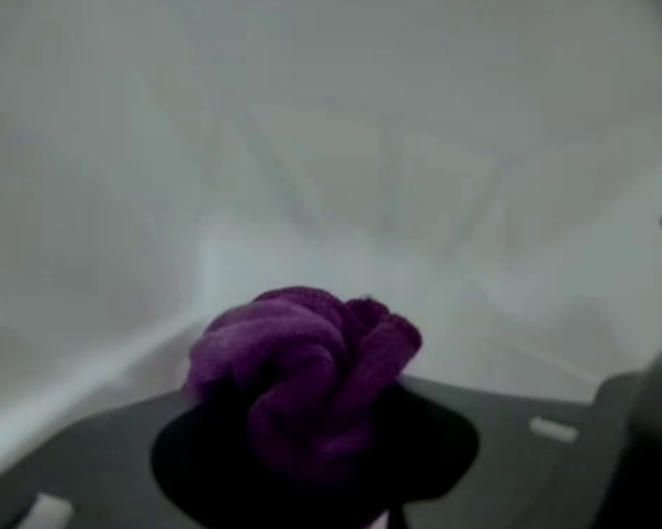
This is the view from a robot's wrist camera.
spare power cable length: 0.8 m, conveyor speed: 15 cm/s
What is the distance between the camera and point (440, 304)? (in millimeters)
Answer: Approx. 142 mm
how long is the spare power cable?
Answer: The spare power cable is 0.8 m long.
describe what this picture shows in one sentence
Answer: A twisted purple cloth is bunched up at the gripper, against a plain whitish background.
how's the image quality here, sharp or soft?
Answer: Soft and slightly blurry
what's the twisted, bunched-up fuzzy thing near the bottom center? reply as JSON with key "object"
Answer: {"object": "cloth"}
